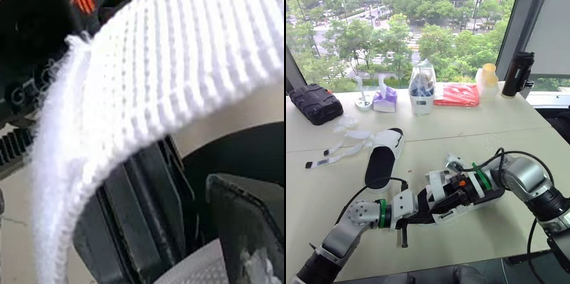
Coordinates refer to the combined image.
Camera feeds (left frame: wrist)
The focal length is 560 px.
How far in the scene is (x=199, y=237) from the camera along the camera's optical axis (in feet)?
0.431

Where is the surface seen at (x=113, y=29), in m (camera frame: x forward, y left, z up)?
(0.072, 0.004, 0.014)

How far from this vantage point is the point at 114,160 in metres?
0.062

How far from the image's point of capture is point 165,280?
0.366 ft

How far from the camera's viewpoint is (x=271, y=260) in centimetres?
7.4

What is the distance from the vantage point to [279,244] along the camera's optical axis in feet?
0.238

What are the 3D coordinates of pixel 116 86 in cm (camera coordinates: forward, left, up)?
(6.6, 0.3, 0.6)

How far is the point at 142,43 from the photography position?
6.7cm

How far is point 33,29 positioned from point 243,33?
0.239ft

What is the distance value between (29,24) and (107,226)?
0.049 m

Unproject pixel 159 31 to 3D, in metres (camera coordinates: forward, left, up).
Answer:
(0.067, -0.002, 0.013)

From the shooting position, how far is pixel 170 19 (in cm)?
6.7

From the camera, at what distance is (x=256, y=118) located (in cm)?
18.3

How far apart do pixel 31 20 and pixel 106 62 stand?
2.42 inches

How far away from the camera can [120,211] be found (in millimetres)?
127
